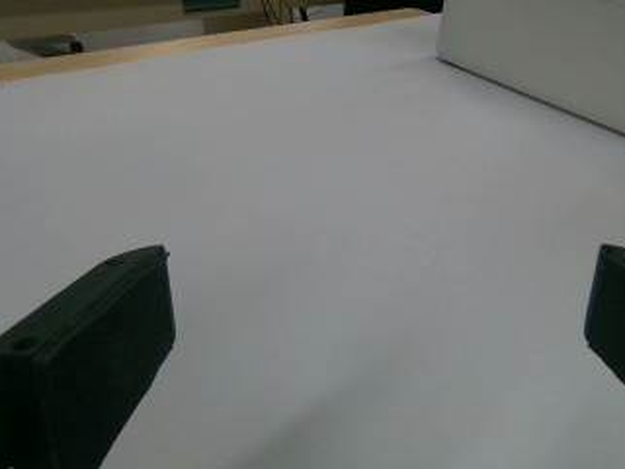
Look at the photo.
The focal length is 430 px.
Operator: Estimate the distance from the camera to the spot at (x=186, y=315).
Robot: 17.9 cm
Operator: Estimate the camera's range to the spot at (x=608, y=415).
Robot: 15.4 cm
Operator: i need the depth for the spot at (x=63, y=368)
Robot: 6.1 cm
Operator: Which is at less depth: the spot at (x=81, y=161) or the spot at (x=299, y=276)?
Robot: The spot at (x=299, y=276)
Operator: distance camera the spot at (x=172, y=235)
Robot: 21.4 cm
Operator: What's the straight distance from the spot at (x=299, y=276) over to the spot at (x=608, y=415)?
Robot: 13.6 cm
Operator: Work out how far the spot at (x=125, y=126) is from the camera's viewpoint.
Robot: 29.1 cm
